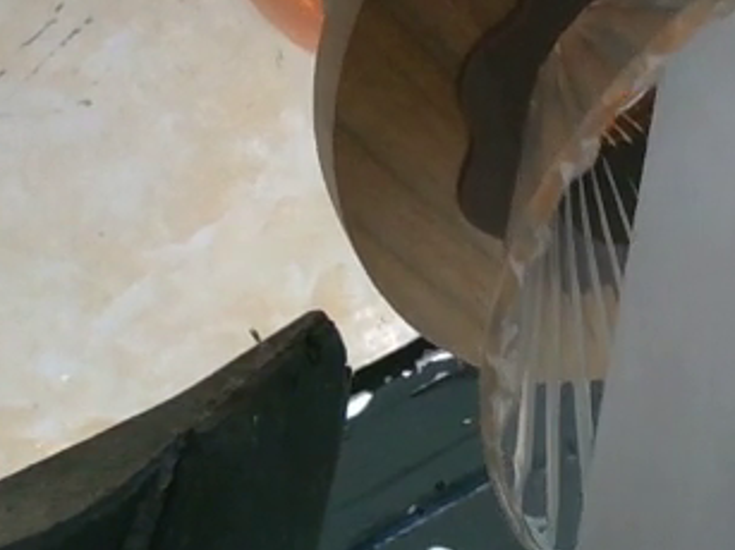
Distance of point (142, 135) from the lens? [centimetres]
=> 28.3 centimetres
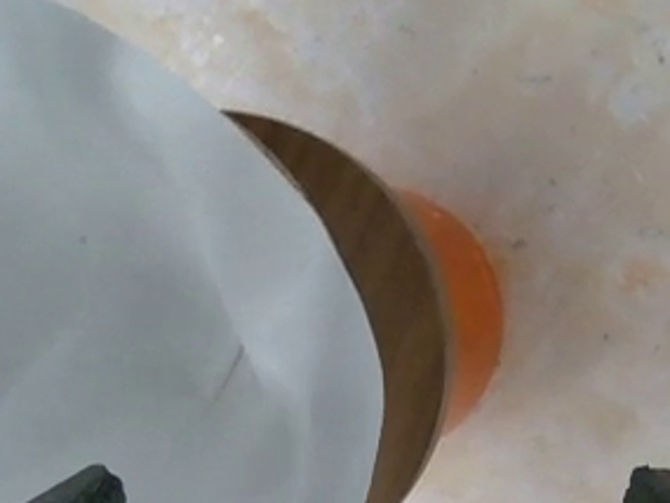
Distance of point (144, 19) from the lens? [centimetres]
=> 37.3 centimetres
